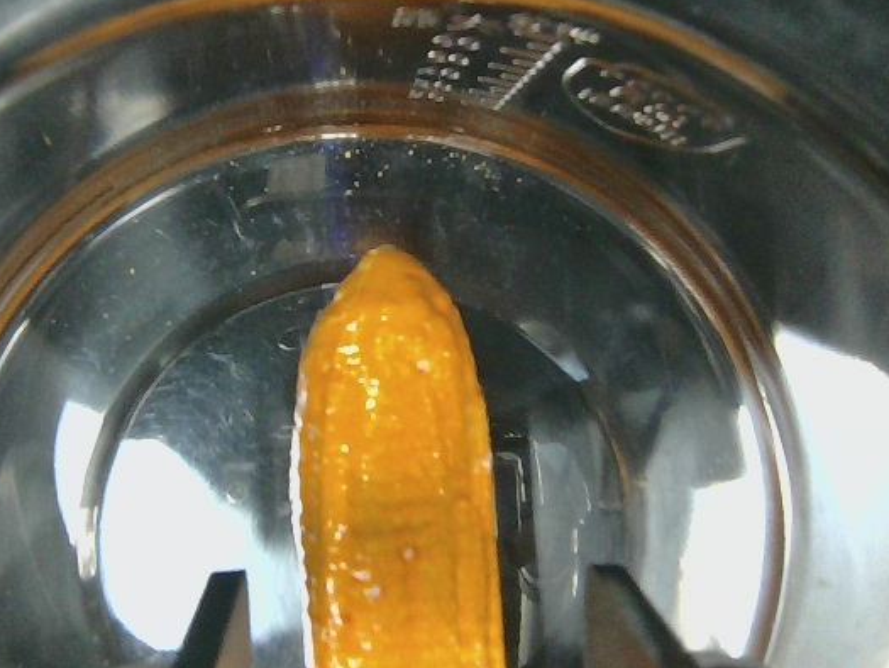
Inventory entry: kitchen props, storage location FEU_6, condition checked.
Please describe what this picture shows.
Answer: The picture shows a glossy yellow-orange ear of corn in a round, transparent container, with dark gripper fingertips visible at the lower edge.
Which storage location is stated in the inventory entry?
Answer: FEU_6
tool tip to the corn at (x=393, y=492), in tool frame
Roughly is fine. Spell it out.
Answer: left zero inches / up one inch / back zero inches
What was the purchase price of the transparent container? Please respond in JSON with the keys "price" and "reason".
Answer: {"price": null, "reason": "The purchase price cannot be determined from the photo."}
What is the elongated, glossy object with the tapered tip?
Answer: A yellow-orange ear of corn
